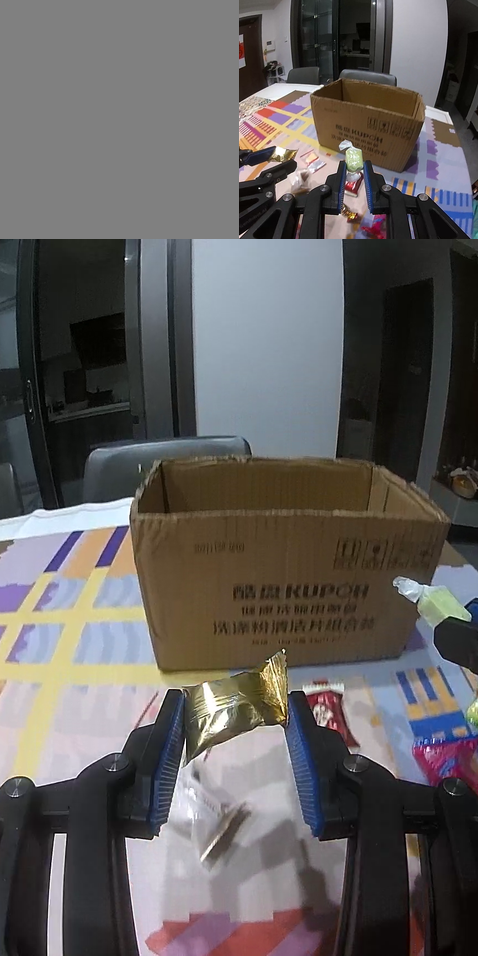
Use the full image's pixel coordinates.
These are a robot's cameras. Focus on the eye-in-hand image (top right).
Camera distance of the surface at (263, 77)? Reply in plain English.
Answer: In camera coordinates, the surface at (263, 77) has a depth of 1.676 m.
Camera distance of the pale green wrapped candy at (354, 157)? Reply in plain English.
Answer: In camera coordinates, the pale green wrapped candy at (354, 157) has a depth of 0.122 m.
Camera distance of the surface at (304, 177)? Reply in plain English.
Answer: In camera coordinates, the surface at (304, 177) has a depth of 0.240 m.
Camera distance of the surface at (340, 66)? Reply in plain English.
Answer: In camera coordinates, the surface at (340, 66) has a depth of 1.691 m.
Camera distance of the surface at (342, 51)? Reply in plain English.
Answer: In camera coordinates, the surface at (342, 51) has a depth of 3.338 m.
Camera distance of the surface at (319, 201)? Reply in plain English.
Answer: In camera coordinates, the surface at (319, 201) has a depth of 0.060 m.
